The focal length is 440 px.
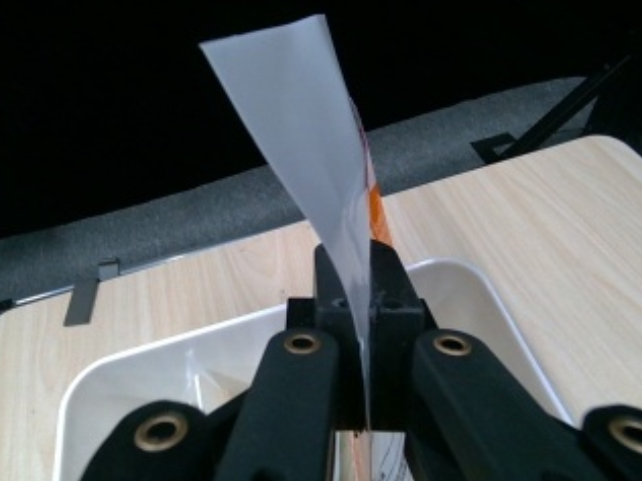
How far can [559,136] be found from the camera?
50.20 inches

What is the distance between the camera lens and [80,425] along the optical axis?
0.227 m

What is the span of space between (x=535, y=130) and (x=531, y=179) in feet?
2.968

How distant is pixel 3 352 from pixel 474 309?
369mm

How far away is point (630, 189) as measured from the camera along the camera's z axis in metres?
0.389

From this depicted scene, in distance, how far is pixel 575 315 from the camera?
32.5 cm

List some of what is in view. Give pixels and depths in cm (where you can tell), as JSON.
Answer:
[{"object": "tray", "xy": [131, 386], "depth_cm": 25.6}, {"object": "bag", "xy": [303, 149]}]

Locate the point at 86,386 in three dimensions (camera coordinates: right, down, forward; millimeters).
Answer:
(-127, 79, 234)

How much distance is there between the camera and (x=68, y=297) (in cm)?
37.9

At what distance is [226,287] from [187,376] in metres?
0.111

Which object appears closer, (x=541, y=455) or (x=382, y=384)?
(x=541, y=455)

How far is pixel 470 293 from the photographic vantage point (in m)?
0.258

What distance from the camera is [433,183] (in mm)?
414

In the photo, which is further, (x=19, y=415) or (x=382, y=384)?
(x=19, y=415)

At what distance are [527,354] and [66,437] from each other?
232mm

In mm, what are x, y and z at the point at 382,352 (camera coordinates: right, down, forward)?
(11, 20, 78)

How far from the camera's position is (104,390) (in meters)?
0.245
